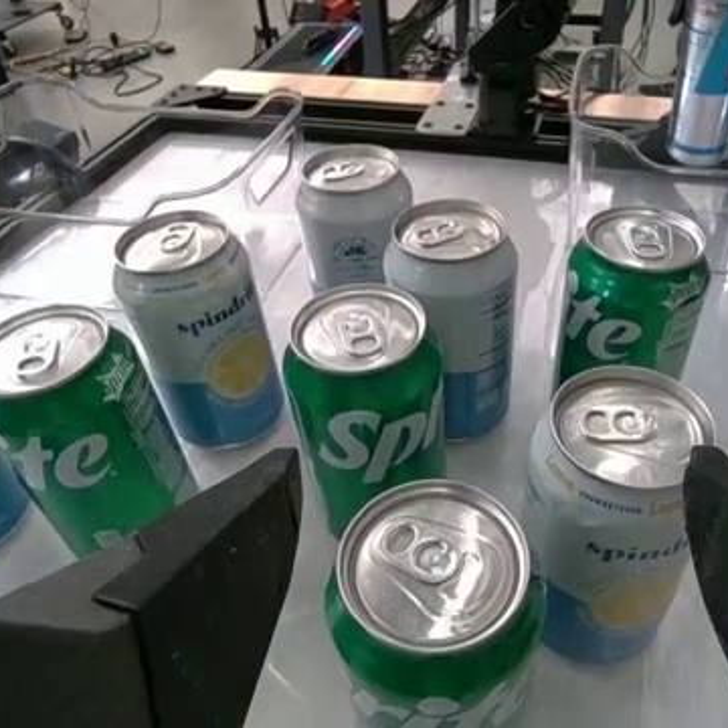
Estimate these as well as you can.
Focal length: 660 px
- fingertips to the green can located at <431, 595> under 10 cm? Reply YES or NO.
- YES
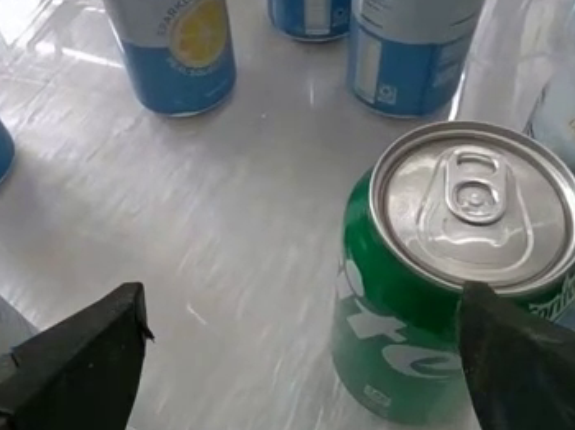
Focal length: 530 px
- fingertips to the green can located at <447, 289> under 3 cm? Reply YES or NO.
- NO
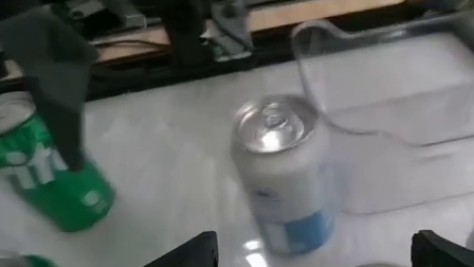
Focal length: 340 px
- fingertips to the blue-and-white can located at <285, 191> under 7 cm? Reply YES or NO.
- NO
